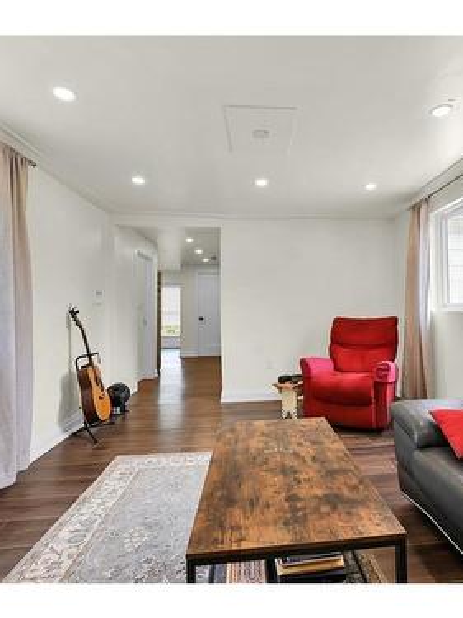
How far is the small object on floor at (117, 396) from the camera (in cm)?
363.1
